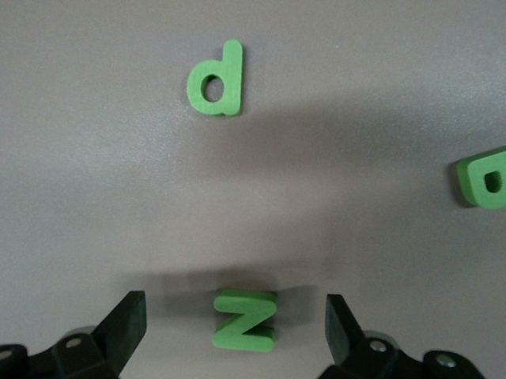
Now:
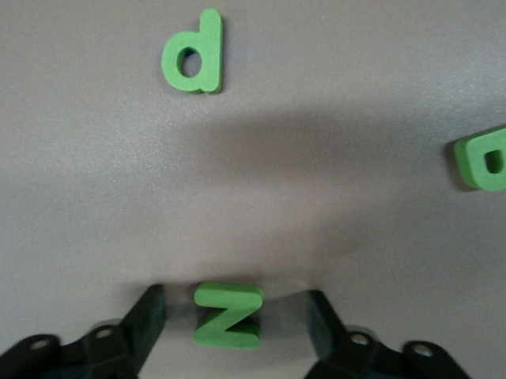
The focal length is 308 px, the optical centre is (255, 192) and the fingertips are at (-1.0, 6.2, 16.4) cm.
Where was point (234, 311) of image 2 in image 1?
[250, 316]
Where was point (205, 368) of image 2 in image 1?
[223, 368]
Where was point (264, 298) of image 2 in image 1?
[278, 304]
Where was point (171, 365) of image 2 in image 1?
[190, 364]
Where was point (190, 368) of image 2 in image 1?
[208, 367]
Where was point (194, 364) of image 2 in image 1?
[212, 364]
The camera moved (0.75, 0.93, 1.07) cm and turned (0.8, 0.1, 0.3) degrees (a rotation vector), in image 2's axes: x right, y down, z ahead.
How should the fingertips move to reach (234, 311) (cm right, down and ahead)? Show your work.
Same point in image 1: (250, 316)
Lens distortion: small
With the camera's turn undone = (250, 316) rotated by (-0.8, -0.1, -0.3) degrees = (250, 321)
Disparity in x = 250 - 234 = 16 px
Pixels from centre = 250 - 255 = -5 px
Depth = (focal length × move right - pixels from centre × move ahead) / disparity = (308 × 0.75 - (-5) × 1.07) / 16 = (231 - (-5.35)) / 16 = 236.35 / 16 = 14.8 cm
Right of the camera = (x - centre x) × depth / focal length = (234 - 255) × 14.8 / 308 = -1.0 cm
Down from the camera = (y - centre y) × depth / focal length = (311 - 192) × 14.8 / 308 = 5.7 cm
Offset = (right, down, depth) - fingertips = (-1.0, 5.7, 14.8) - (-1.0, 6.2, 16.4) = (0.0, -0.5, -1.6) cm
Would the fingertips close on that exact spot? yes
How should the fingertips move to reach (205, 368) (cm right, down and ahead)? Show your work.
Same point in image 1: (223, 368)
Lens distortion: small
With the camera's turn undone = (223, 368) rotated by (-0.8, -0.1, -0.3) degrees = (223, 374)
Disparity in x = 223 - 205 = 18 px
Pixels from centre = 223 - 255 = -32 px
Depth = (focal length × move right - pixels from centre × move ahead) / disparity = (308 × 0.75 - (-32) × 1.07) / 18 = (231 - (-34.24)) / 18 = 265.24 / 18 = 14.7 cm
Right of the camera = (x - centre x) × depth / focal length = (205 - 255) × 14.7 / 308 = -2.4 cm
Down from the camera = (y - centre y) × depth / focal length = (368 - 192) × 14.7 / 308 = 8.4 cm
Offset = (right, down, depth) - fingertips = (-2.4, 8.4, 14.7) - (-1.0, 6.2, 16.4) = (-1.4, 2.2, -1.7) cm
Would the fingertips close on that exact spot? no
